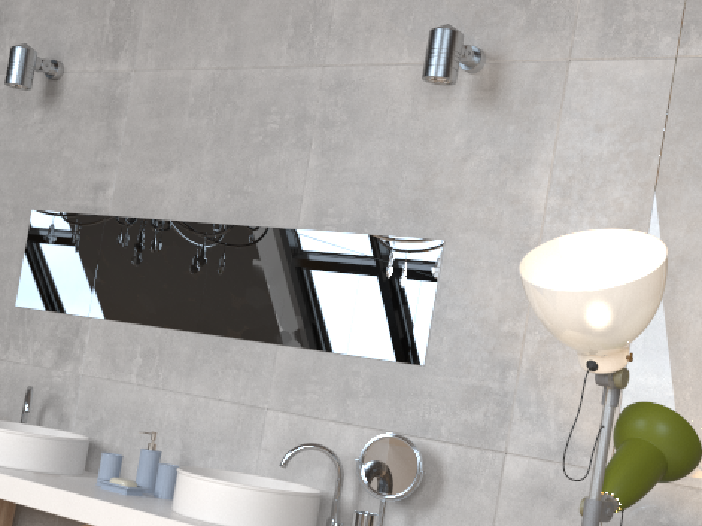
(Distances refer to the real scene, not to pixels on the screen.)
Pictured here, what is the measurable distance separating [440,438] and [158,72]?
1.78 metres

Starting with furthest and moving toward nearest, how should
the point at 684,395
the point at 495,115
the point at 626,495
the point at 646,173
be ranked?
1. the point at 495,115
2. the point at 646,173
3. the point at 684,395
4. the point at 626,495

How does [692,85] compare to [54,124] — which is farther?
[54,124]

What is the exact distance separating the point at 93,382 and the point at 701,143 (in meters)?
2.54

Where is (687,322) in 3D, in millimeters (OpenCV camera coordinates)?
(711, 129, 2861)

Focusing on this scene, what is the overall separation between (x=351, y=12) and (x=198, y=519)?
1.71 metres

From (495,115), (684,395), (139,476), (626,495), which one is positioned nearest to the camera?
(626,495)

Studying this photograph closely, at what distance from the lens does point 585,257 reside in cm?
256

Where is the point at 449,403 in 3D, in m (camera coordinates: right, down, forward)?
(0.29, 0.41, 3.87)

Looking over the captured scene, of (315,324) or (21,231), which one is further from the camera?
(21,231)

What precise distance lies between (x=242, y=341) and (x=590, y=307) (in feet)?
7.11

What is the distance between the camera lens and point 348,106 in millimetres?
4264

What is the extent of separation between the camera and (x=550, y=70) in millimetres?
3880

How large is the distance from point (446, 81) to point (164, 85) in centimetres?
127

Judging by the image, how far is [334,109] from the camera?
429cm

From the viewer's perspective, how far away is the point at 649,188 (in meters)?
3.65

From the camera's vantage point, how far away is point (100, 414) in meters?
4.65

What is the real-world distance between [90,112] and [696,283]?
275 cm

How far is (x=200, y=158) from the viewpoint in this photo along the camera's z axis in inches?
181

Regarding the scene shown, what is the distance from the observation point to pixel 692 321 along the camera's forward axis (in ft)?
9.37

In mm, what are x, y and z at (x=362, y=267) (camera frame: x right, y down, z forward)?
(35, 15, 4117)

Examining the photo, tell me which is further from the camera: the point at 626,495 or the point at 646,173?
the point at 646,173

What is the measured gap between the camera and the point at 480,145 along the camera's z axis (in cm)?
397
